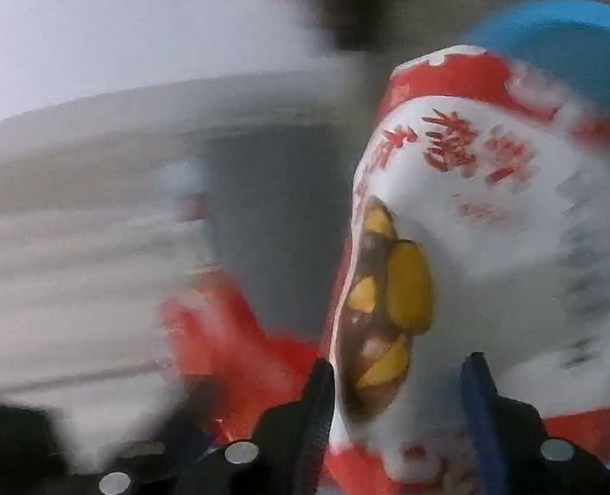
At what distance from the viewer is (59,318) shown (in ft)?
4.21

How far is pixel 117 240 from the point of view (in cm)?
135.6

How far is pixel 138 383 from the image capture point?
1.25 m

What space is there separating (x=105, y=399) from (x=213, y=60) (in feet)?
3.40

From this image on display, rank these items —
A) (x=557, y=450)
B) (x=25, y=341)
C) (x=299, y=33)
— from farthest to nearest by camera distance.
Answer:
(x=25, y=341), (x=299, y=33), (x=557, y=450)

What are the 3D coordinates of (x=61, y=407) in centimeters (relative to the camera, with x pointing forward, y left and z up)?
(118.8, 81.4, -49.2)

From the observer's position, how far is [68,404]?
1197 millimetres

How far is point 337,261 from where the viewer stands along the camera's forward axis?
1.11 metres

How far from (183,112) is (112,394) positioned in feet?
2.87

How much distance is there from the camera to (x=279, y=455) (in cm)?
8.3

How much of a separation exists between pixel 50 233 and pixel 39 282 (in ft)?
0.55

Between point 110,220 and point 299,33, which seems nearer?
point 299,33

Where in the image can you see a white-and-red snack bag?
[490, 235]

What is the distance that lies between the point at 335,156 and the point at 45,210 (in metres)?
0.99

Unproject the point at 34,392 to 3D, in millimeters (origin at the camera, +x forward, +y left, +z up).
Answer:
(1185, 924, -453)

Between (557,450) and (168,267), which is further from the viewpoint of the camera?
(168,267)

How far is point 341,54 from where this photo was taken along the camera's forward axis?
1065mm

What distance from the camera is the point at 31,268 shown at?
4.190 ft
